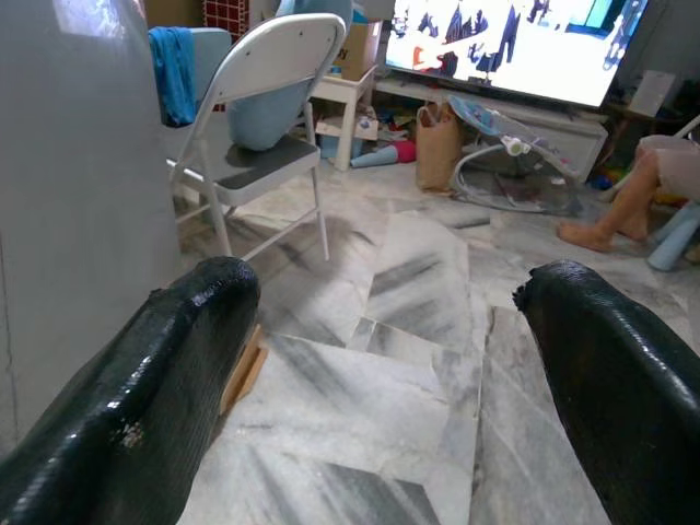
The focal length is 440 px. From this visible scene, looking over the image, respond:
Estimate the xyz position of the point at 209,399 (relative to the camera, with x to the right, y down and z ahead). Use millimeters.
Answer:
(-25, 25, 80)

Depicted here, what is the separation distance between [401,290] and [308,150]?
52.0 cm

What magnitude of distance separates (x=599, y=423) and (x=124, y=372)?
0.244ft

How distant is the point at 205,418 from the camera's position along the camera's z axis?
0.258ft

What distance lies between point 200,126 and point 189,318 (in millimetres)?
914

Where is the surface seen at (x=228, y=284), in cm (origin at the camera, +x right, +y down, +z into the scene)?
(-2.3, 0.5, 8.6)

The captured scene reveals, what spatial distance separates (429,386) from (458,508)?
0.954 ft

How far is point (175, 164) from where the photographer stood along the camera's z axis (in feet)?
3.203

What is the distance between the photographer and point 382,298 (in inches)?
53.89

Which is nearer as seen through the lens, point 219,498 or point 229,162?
point 219,498

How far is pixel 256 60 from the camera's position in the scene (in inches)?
34.67

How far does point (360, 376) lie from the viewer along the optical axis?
3.656ft

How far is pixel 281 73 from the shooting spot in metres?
0.987

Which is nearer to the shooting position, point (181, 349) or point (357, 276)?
point (181, 349)

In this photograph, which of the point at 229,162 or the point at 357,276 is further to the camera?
the point at 357,276

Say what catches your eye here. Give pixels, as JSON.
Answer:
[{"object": "white folding chair", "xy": [273, 120]}, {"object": "lit TV screen", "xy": [514, 44]}]

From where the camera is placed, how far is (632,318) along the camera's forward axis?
0.071 metres

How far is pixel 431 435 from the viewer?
39.43 inches
